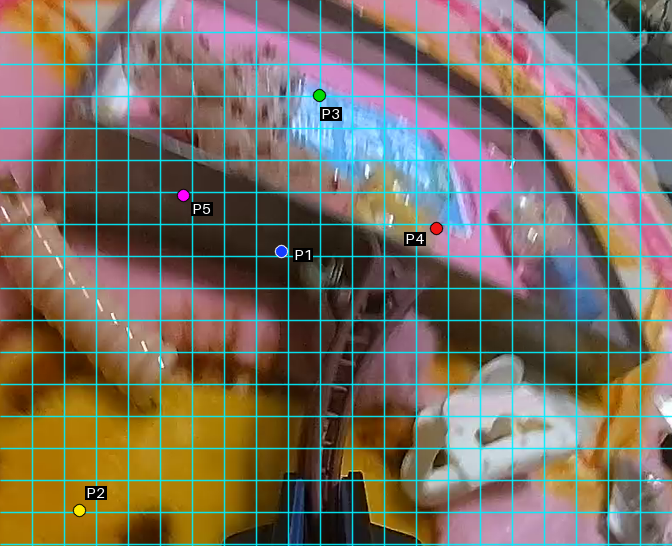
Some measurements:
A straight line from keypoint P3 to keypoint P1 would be 0.148 m long.
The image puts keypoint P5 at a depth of 0.152 m.
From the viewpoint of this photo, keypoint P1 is 0.172 m away.
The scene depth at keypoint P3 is 0.287 m.
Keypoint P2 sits 0.101 m from the camera.
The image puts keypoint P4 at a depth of 0.269 m.
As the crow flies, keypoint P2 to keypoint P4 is 0.214 m.
